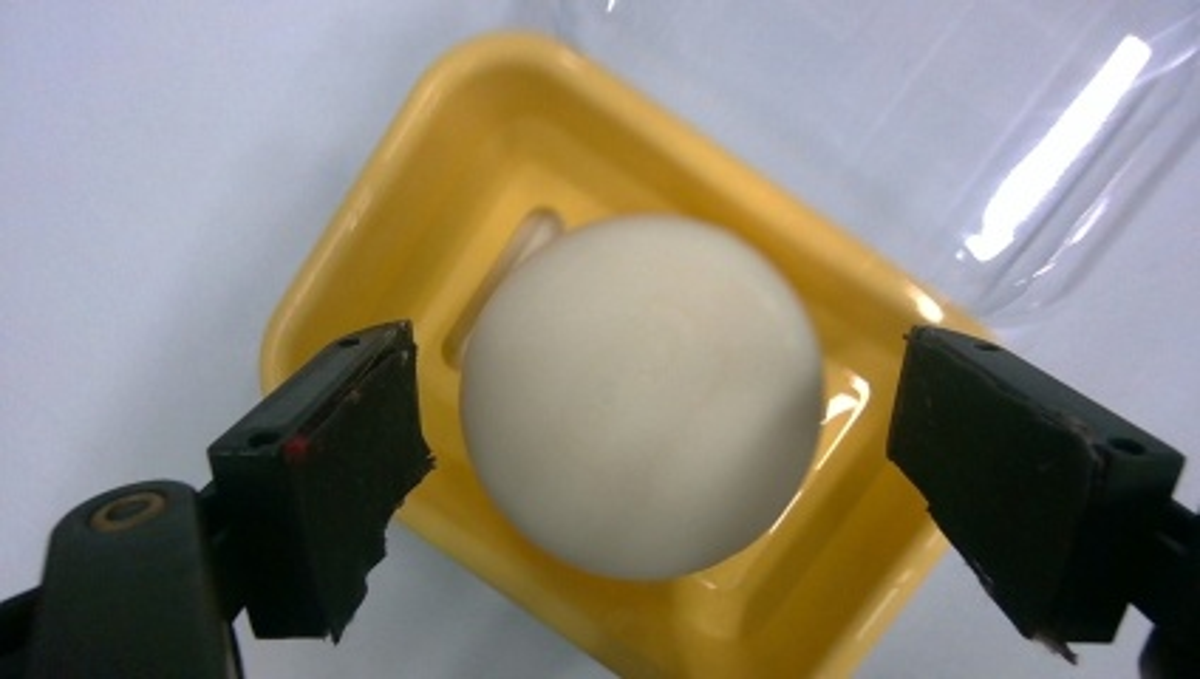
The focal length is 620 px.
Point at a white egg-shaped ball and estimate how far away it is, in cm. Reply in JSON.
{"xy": [643, 397], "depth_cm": 9.8}
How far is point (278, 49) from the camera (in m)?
0.149
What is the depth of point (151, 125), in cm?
15.3
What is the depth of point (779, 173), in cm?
14.1
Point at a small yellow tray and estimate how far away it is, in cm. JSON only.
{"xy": [352, 256], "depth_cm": 11.8}
